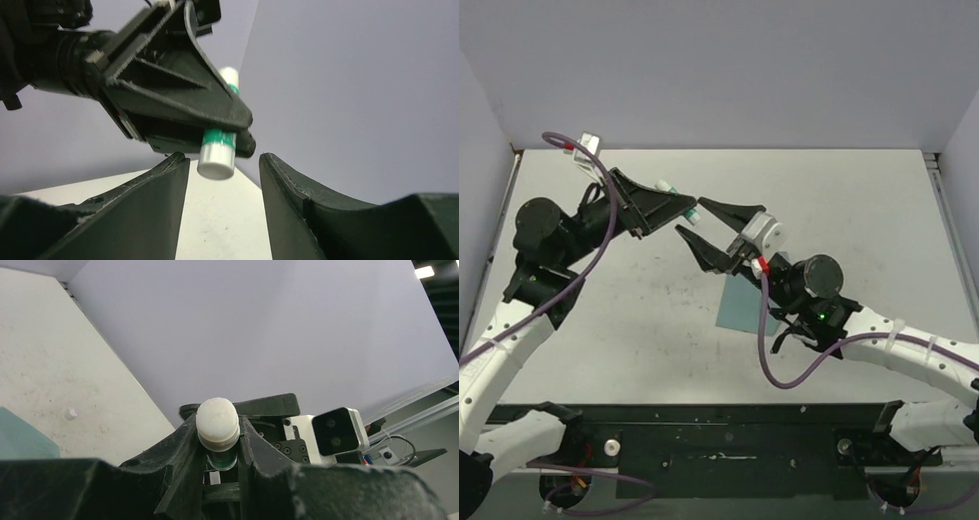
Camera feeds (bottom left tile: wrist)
Does the envelope @ (22, 435) fall at a range of less than 300 millimetres from the camera?
No.
Looking at this photo, what's the depth of the spot at pixel (370, 386)? [mm]
Approx. 830 millimetres.
What's the range from the camera to the spot at pixel (379, 417)? [mm]
Approx. 846 millimetres.
